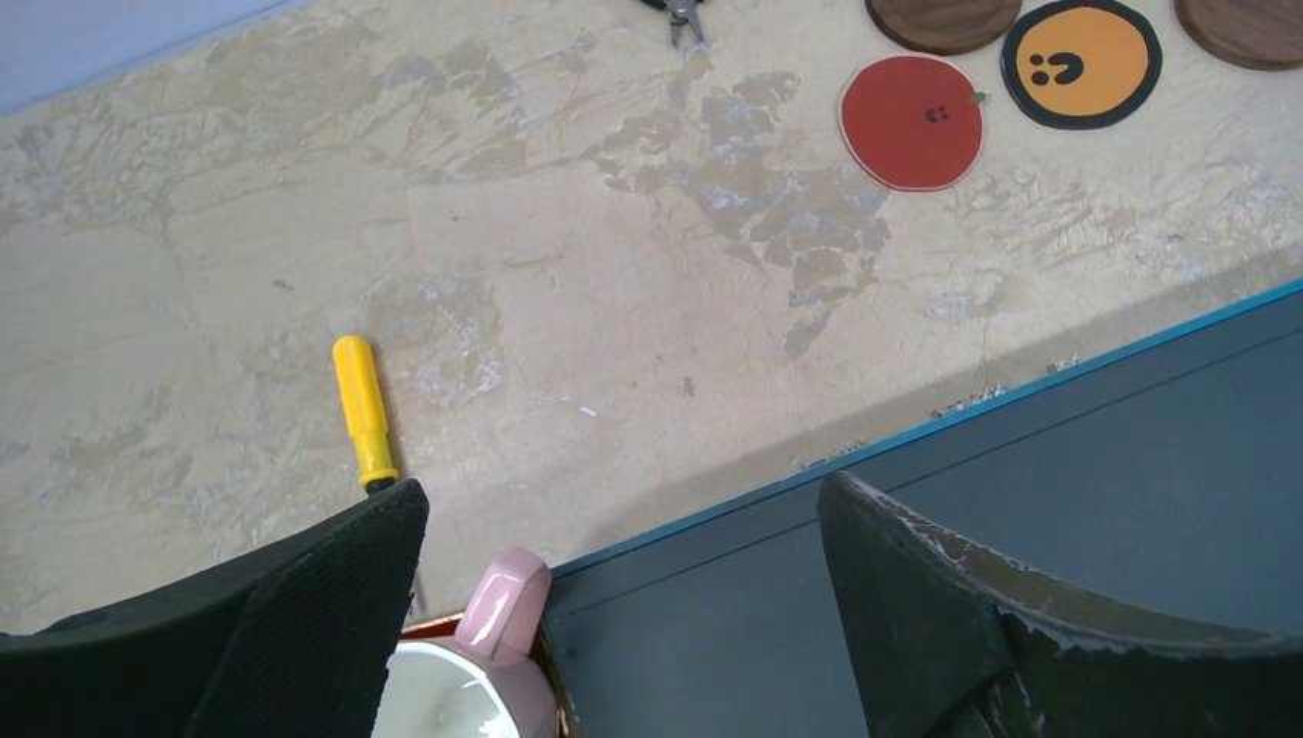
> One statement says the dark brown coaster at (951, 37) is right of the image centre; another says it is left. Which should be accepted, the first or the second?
the first
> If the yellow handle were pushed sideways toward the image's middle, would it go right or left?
right
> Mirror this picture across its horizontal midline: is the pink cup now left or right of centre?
left
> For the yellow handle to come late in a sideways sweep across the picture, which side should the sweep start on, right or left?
right
